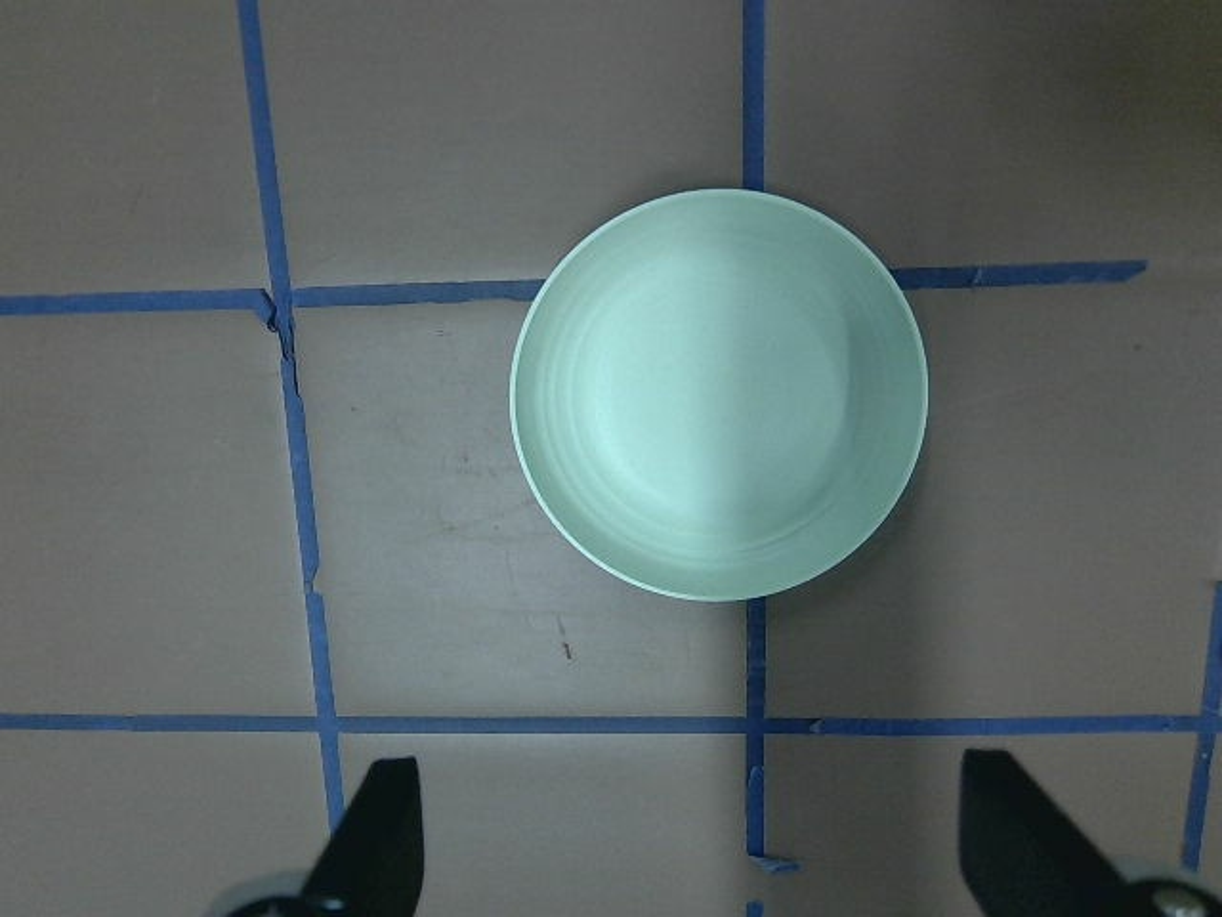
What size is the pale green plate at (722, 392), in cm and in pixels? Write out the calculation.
Real size ≈ 20.0 cm
Edges: (530, 490), (908, 301)
Apparent size = √((908 - 530)² + (490 - 301)²) = 423 px
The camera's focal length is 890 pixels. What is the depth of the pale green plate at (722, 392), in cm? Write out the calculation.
Distance from the camera = focal length · real size / apparent size = 890 · 20.0 / 423 = 42.1 cm
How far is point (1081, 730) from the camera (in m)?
0.481
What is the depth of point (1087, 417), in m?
0.443
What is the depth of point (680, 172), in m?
0.429
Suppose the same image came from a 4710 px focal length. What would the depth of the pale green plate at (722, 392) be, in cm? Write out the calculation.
Distance from the camera = focal length · real size / apparent size = 4710 · 20.0 / 423 = 222.7 cm
